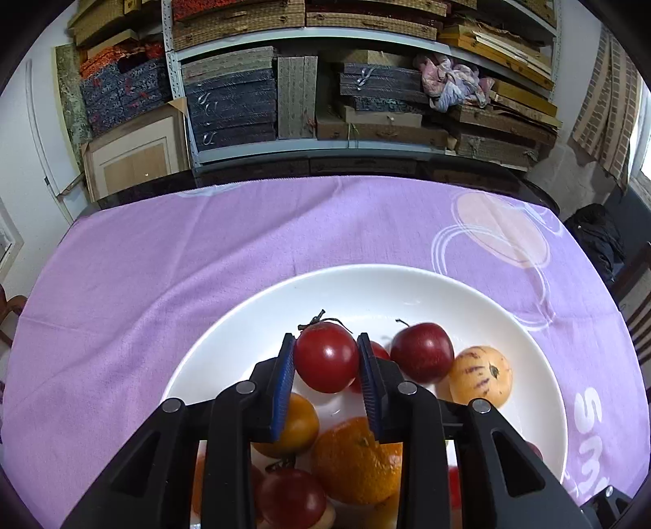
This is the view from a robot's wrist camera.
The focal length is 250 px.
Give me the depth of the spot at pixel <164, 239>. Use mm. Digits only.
250
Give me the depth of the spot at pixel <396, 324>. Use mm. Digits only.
168
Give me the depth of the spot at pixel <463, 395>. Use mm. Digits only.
115
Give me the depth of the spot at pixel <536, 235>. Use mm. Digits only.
264
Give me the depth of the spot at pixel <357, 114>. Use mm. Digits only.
899
